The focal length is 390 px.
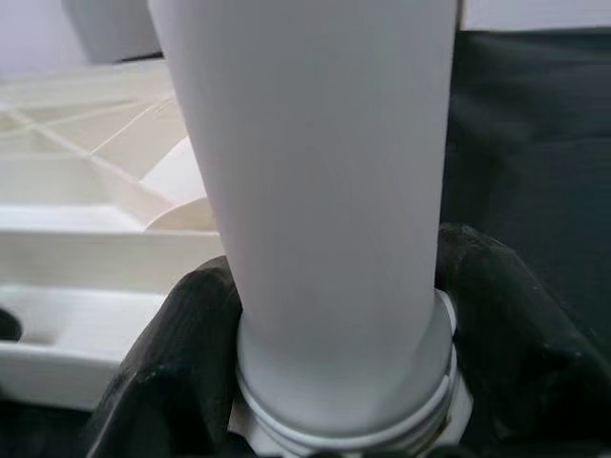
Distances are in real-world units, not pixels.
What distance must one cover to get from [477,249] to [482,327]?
1.5 cm

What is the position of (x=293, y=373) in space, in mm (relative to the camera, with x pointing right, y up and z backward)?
(-2, -24, -62)

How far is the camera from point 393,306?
0.058 m

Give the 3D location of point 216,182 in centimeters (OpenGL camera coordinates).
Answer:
(-1.3, 0.6, -5.6)

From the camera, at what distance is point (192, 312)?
0.064 meters

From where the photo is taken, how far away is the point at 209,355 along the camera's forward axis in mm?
61

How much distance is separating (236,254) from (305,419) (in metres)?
0.029

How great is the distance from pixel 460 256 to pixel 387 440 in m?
0.034

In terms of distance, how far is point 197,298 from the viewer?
67 millimetres

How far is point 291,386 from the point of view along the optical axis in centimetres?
6.3

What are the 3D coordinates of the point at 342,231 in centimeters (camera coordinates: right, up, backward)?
(0.5, -0.1, -5.3)

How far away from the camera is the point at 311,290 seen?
0.055 meters

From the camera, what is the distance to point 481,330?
2.49 inches

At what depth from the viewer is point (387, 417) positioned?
6.1 cm

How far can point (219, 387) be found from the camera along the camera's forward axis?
0.063 metres

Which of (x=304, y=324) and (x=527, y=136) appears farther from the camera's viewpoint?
(x=527, y=136)

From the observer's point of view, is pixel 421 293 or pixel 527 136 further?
pixel 527 136

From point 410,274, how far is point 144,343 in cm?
4.3

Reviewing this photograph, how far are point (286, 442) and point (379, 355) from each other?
22 mm

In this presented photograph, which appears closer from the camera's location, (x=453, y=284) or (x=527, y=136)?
(x=453, y=284)
